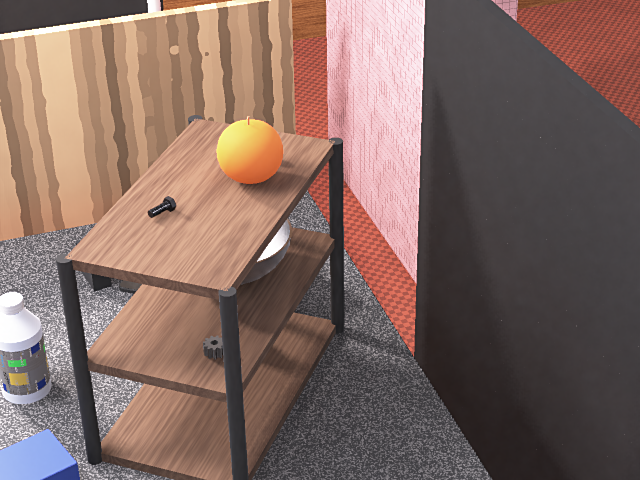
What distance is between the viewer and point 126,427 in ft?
5.219

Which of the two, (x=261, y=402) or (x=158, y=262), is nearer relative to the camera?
(x=158, y=262)

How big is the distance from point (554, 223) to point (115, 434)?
64.6cm

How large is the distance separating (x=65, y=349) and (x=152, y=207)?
36.0cm

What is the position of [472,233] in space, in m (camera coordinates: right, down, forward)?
(0.242, -0.010, 2.007)

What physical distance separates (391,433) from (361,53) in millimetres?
1575

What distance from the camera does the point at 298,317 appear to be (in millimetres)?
1777

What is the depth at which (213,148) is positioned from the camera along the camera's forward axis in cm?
159.9

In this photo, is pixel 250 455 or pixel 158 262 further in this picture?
pixel 250 455

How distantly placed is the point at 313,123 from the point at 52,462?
2226 mm

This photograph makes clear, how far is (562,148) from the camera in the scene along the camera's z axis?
1.652 meters

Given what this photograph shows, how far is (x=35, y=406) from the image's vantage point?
1.648 meters

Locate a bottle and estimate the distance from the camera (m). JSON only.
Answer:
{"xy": [22, 353], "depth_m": 1.609}

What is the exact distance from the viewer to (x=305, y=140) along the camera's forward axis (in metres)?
1.612

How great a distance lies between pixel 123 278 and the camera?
54.44 inches

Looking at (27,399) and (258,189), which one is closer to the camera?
(258,189)

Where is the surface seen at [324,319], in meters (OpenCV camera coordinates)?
(0.006, 0.111, 1.772)

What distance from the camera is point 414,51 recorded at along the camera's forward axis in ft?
8.771
